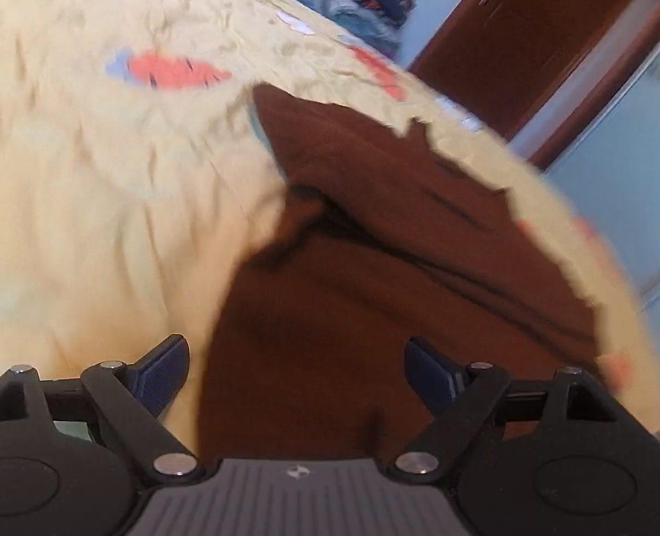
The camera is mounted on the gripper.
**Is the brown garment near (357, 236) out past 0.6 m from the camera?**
No.

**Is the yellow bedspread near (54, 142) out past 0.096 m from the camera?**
Yes.

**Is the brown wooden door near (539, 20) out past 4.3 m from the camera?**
No.

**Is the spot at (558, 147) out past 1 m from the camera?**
Yes.

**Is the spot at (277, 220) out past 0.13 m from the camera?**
Yes.

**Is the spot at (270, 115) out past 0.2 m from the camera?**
Yes.

